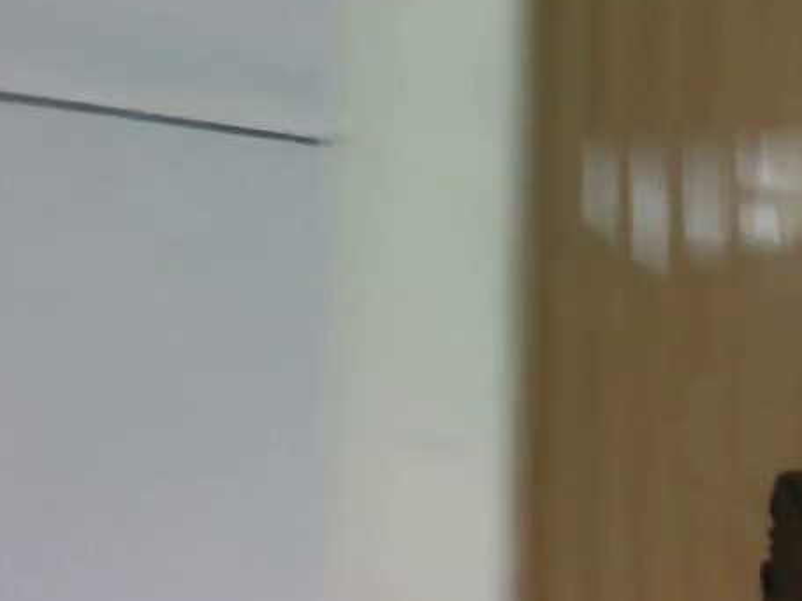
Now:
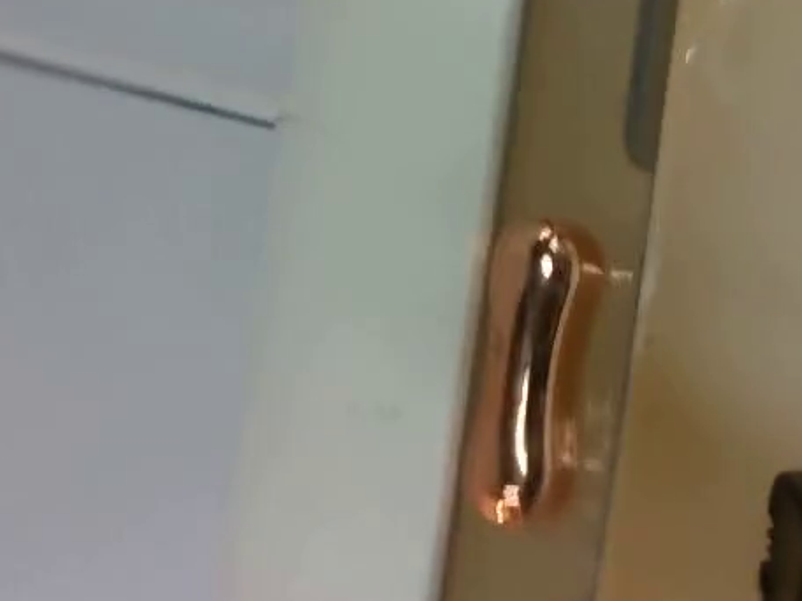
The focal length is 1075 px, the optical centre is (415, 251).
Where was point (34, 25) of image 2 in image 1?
[90, 94]
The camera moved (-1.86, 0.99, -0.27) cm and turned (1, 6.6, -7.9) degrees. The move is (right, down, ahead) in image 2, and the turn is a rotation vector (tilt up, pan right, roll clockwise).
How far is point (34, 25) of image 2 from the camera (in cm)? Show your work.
Same point in image 1: (90, 94)
Lens distortion: small
Without the rotation = (90, 94) rotated by (-1, -6.6, 7.9) degrees = (-24, 53)
Disparity in x = -24 - 34 = -58 px
Pixels from centre = -24 - 415 = -439 px
Depth = (focal length × move right - pixels from centre × move ahead) / disparity = (1075 × (-1.86) - (-439) × (-0.27)) / (-58) = (-1999.5 - 118.53) / (-58) = -2118.03 / (-58) = 36.5 cm
